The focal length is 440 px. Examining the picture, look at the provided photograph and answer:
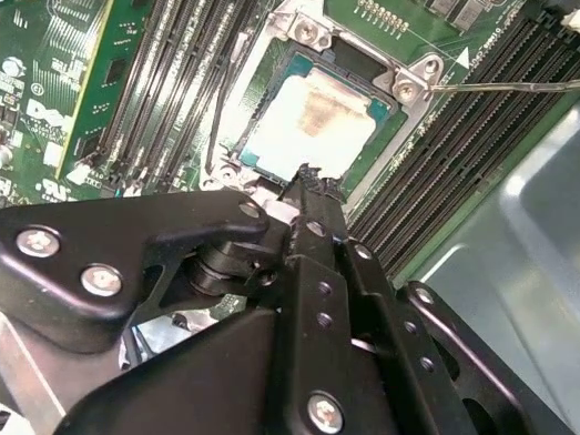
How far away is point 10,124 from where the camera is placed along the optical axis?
18.9cm

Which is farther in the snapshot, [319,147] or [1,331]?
[319,147]

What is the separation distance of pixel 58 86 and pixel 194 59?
0.197 ft

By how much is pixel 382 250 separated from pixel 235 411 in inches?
6.80

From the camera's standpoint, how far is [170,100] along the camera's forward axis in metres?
0.183

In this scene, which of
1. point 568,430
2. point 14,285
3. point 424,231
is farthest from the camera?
point 424,231

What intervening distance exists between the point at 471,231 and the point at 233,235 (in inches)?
5.89

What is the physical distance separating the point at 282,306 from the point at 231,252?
2.5 cm

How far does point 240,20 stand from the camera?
0.167 m

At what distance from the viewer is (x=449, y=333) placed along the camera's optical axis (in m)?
0.108

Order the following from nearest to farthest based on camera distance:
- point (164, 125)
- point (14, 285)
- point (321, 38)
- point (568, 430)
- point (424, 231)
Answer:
1. point (14, 285)
2. point (568, 430)
3. point (321, 38)
4. point (164, 125)
5. point (424, 231)

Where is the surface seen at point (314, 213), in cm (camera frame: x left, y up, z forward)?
(-0.7, 0.1, 13.7)

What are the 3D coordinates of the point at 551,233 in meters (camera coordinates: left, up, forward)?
(-0.103, -0.006, 0.175)

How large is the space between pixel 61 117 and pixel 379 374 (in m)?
0.173

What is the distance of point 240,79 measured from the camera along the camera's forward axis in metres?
0.179

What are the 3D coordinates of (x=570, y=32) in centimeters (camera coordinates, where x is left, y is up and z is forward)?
(-10.3, 6.8, 16.4)

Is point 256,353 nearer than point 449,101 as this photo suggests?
Yes

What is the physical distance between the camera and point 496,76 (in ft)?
0.586

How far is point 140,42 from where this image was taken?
16.7cm

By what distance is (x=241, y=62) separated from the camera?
0.576ft

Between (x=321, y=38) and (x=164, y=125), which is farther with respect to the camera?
(x=164, y=125)

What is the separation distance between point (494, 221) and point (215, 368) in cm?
17.4

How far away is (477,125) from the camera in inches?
7.47
